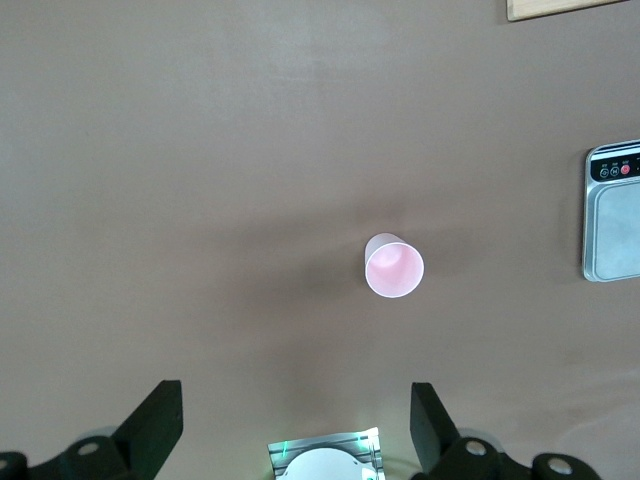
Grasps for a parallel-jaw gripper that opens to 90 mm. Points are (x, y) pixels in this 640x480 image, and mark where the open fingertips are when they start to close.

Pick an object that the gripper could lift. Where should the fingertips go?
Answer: [[370, 235], [380, 253]]

